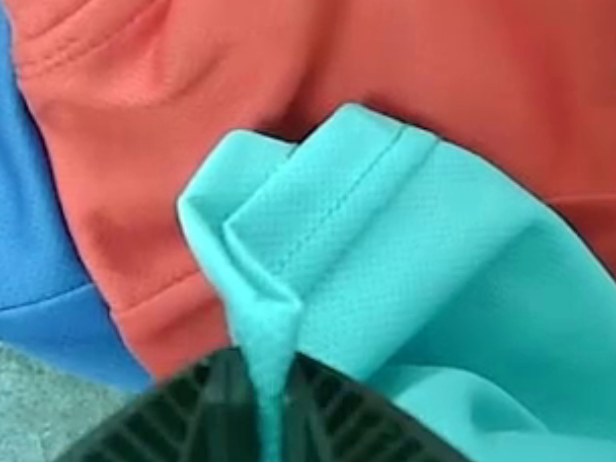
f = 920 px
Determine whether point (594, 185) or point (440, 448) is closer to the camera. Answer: Point (440, 448).
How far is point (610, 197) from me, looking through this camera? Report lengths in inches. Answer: Around 7.5 in.
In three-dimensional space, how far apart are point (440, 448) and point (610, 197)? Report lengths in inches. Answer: Around 4.0 in.
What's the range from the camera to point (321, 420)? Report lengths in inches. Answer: Around 4.5 in.
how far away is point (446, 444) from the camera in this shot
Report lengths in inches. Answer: Around 4.2 in.
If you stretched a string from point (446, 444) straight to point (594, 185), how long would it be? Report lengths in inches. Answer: Around 3.9 in.
